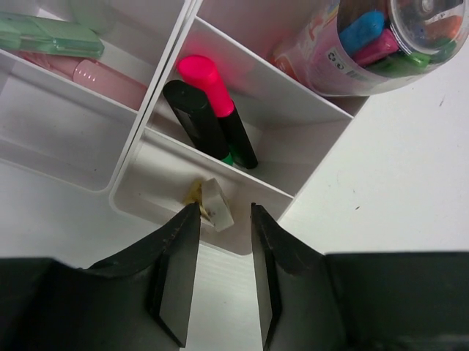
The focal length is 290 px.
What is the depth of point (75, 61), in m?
0.19
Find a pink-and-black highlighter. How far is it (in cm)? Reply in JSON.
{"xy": [198, 69], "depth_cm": 14.7}
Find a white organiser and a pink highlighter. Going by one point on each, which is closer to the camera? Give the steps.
White organiser: at (64, 131), depth ≈ 20.6 cm
Pink highlighter: at (385, 45), depth ≈ 9.6 cm
Comparison: 9.6 < 20.6
Closer: pink highlighter
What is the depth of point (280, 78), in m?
0.14
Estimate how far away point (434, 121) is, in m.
0.33
